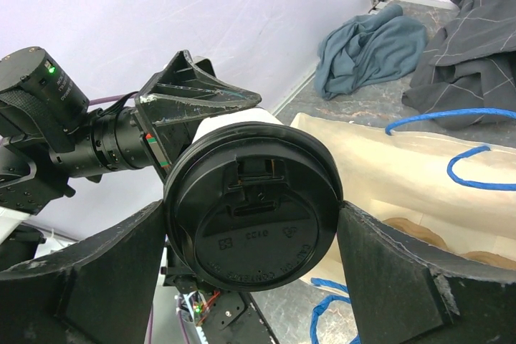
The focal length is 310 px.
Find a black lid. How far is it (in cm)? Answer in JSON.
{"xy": [253, 193], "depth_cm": 13.2}
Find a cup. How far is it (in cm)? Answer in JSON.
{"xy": [256, 222], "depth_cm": 13.8}
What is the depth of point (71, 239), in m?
0.788
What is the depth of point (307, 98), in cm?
75.3
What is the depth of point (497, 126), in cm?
49.1
